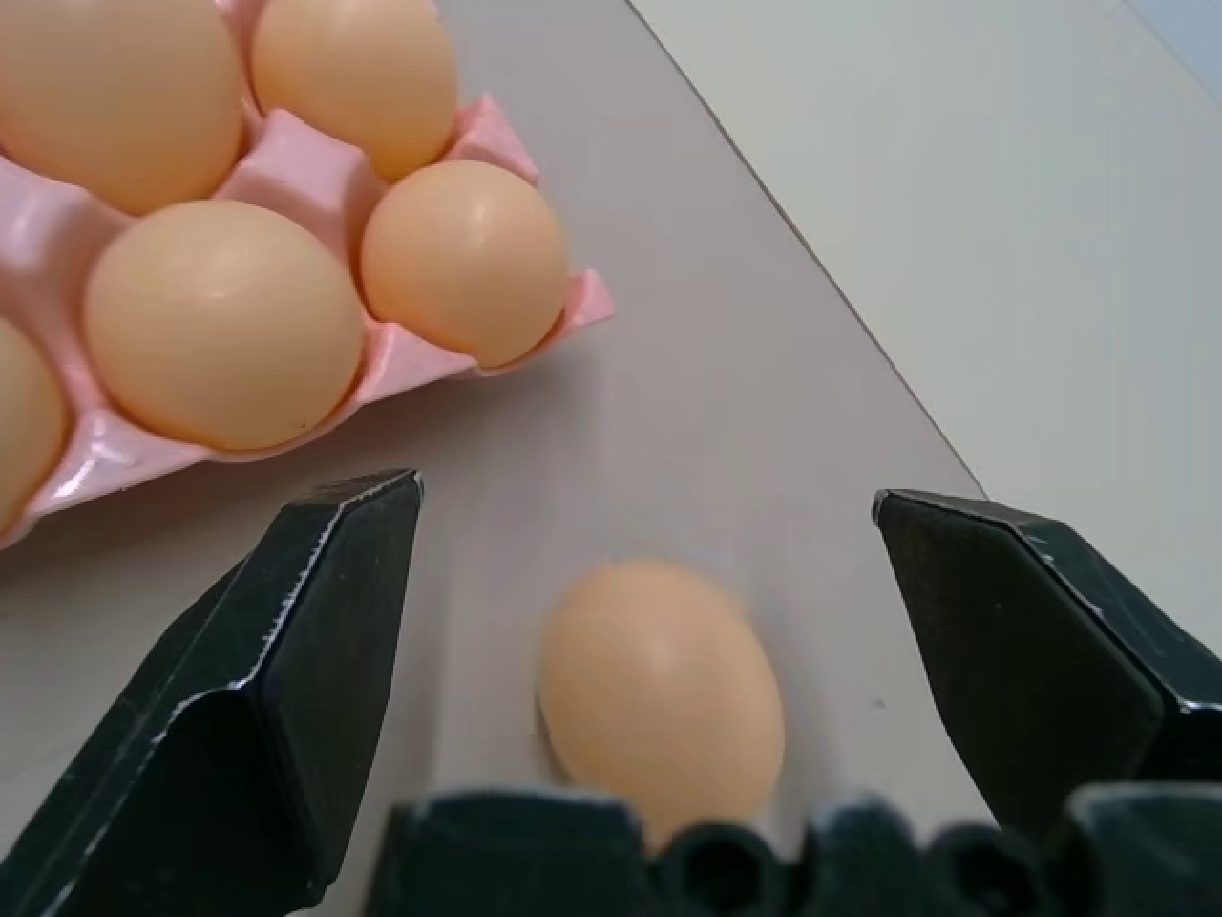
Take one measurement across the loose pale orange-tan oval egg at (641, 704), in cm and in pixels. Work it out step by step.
Physical size ~ 4.0 cm
Opposite edges: (547, 733), (770, 666)
Size in the image = sqrt((770 - 547)**2 + (733 - 666)**2) = 233 px
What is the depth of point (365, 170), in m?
0.148
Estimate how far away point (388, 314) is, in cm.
14.0
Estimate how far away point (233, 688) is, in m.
0.057
